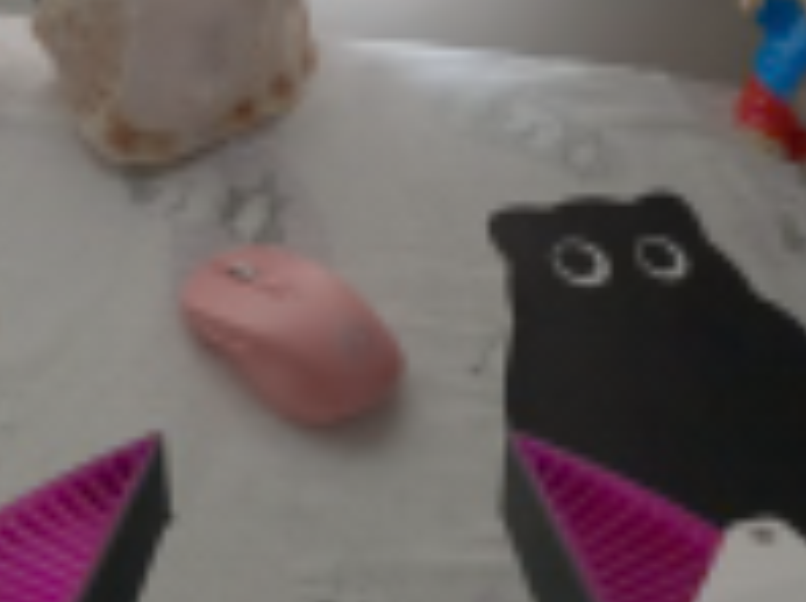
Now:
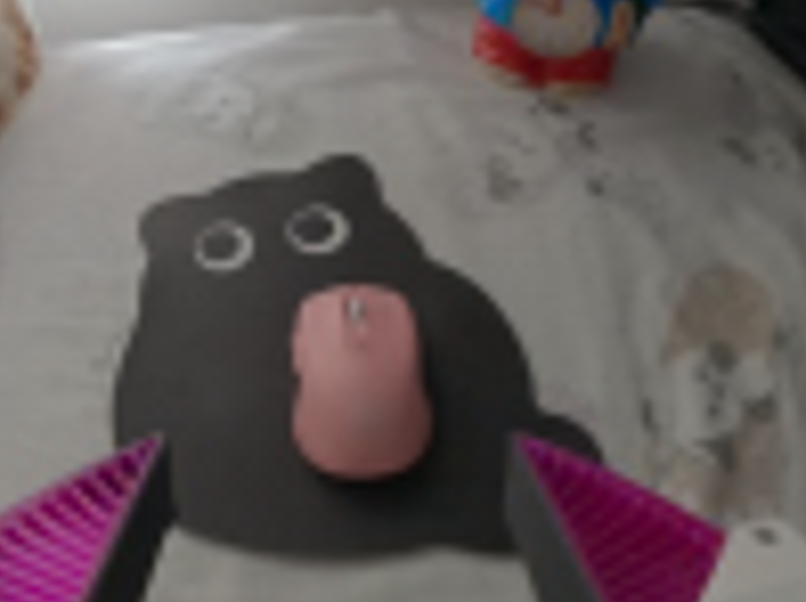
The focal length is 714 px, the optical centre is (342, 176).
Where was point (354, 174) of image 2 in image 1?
[677, 212]
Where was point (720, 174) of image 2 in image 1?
out of view
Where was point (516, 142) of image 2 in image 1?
[794, 205]
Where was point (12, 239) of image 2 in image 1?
[335, 223]
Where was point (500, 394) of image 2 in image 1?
out of view
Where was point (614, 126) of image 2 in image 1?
out of view
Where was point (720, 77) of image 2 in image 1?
out of view
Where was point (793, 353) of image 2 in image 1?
out of view
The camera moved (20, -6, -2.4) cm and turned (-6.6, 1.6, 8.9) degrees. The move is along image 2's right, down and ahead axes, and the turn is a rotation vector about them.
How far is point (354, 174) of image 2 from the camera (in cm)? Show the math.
Match in image 1: (677, 212)
Lens distortion: too large to triangulate
Estimated depth ≈ 46.7 cm
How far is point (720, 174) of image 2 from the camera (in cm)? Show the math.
Match in image 1: out of view, so can't triangulate
Estimated depth ≈ 46.7 cm
